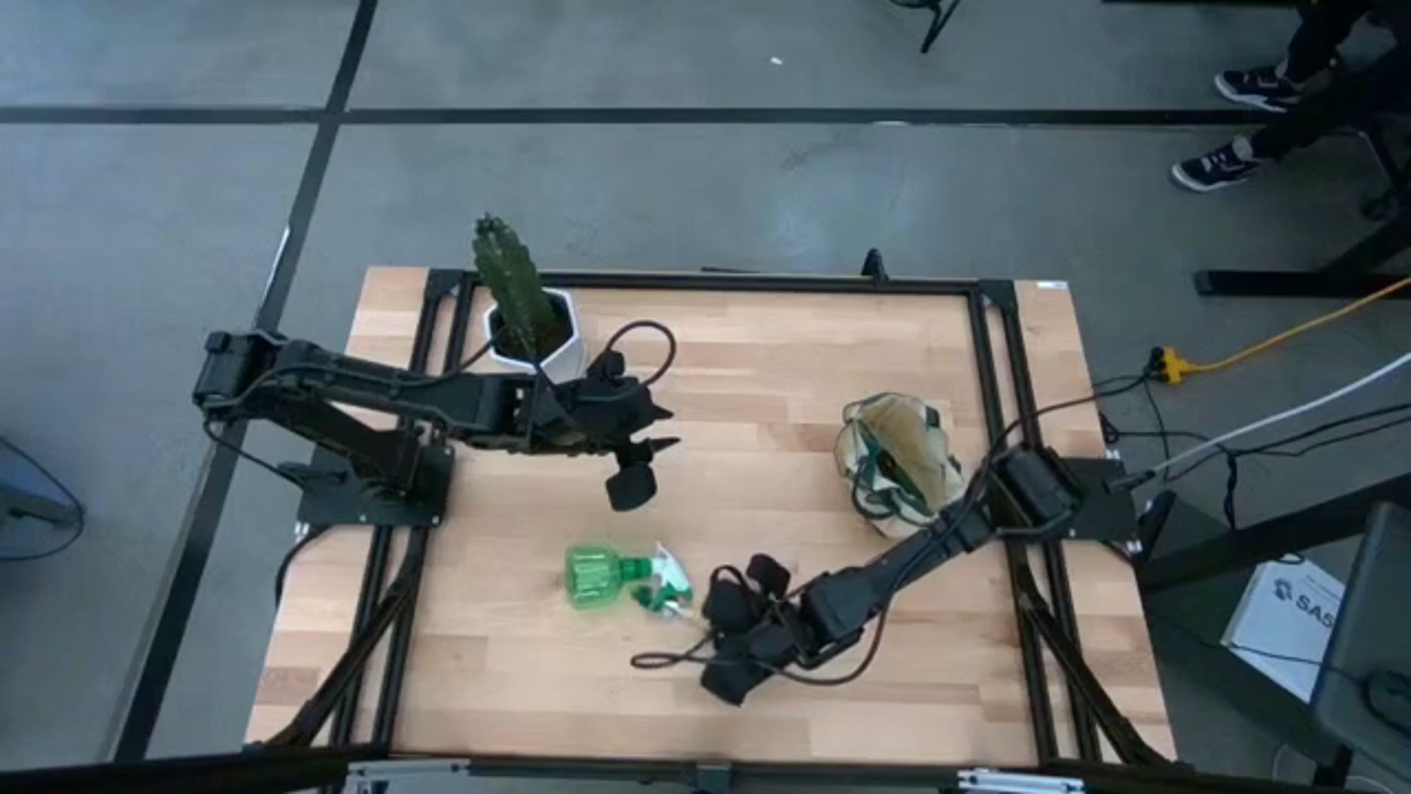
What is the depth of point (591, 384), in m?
0.727
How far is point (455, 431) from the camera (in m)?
0.729
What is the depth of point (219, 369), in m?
0.687
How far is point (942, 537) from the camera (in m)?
0.687
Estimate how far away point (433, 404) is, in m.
0.715
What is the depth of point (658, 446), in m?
0.861
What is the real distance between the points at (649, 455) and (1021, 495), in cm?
40.3
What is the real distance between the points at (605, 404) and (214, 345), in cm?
39.2
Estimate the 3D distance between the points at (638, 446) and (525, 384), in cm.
15.2
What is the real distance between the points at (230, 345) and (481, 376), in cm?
24.4
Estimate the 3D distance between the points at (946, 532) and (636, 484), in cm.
33.7
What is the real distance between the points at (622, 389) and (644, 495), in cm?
12.4
